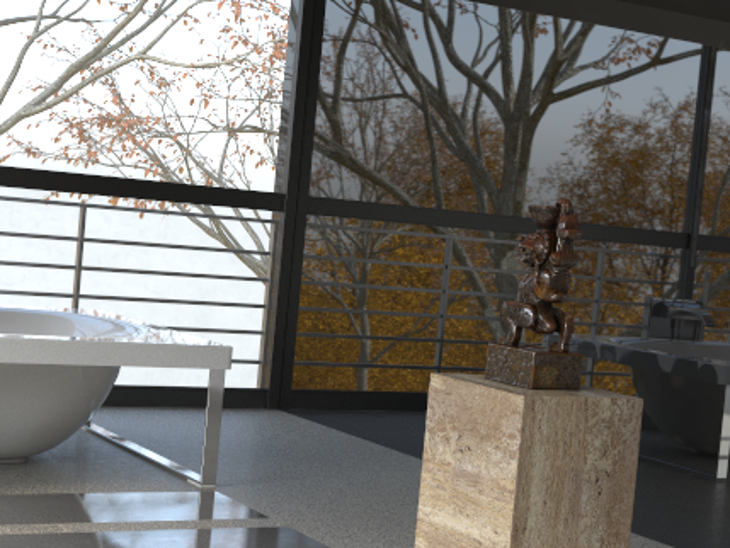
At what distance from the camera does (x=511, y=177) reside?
595cm

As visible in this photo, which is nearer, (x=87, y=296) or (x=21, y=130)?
(x=21, y=130)

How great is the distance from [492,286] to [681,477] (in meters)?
1.31

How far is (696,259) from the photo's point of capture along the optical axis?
197 inches

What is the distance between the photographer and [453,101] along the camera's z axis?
6.35 m

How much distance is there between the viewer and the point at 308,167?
24.4ft

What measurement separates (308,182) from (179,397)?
4.01 feet

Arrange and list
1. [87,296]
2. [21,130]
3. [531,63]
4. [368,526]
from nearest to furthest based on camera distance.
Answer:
[368,526] < [531,63] < [21,130] < [87,296]

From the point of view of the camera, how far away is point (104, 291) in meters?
8.84

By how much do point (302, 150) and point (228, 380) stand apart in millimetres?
2348

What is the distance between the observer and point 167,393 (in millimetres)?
7294

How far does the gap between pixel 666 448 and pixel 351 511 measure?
1086mm

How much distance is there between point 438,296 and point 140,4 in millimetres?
14410

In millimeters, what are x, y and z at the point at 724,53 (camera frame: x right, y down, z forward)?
(1180, -724, 4943)

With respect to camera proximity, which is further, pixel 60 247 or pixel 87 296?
pixel 87 296

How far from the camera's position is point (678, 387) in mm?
5034

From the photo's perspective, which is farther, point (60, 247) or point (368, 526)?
point (60, 247)

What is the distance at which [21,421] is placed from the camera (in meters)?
5.29

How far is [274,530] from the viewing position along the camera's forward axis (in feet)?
15.5

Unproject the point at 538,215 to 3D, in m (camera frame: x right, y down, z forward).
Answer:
(0.34, -0.12, 2.98)

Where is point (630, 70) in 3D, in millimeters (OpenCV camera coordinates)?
(944, -722, 5350)

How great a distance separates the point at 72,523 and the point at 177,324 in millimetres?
4618

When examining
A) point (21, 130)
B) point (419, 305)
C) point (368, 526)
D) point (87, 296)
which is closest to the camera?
point (368, 526)
